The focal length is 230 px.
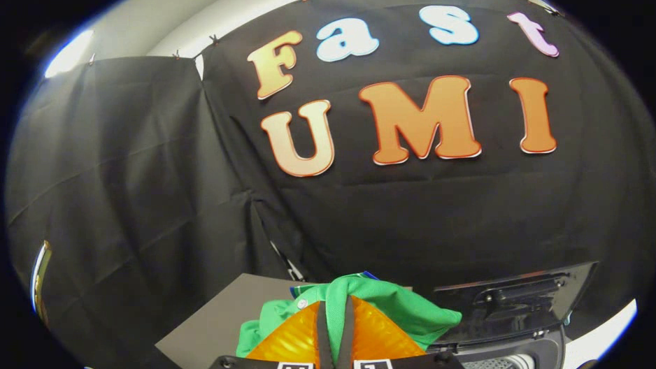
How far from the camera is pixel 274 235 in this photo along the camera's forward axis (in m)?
1.171

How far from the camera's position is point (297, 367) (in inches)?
2.17

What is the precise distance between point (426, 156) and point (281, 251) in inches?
36.25

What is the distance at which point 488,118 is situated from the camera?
620 millimetres

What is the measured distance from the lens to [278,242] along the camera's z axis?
118.1 cm

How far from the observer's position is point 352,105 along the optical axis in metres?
0.821

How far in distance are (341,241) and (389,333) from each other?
38.62 inches

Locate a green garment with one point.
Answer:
[404,312]

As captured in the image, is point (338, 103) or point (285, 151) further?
point (285, 151)

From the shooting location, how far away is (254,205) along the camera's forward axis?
3.693 ft

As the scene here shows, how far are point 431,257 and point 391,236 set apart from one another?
0.204m

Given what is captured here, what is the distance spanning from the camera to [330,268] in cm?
113.8

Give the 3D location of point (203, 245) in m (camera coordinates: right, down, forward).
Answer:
(-0.558, 0.294, 0.877)

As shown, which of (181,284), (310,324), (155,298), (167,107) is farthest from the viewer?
(167,107)

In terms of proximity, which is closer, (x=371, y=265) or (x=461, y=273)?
(x=461, y=273)

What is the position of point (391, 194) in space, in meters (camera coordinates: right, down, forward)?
(0.247, 0.042, 0.861)

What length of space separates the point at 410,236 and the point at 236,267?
0.820 metres

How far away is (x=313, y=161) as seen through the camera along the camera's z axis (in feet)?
3.165
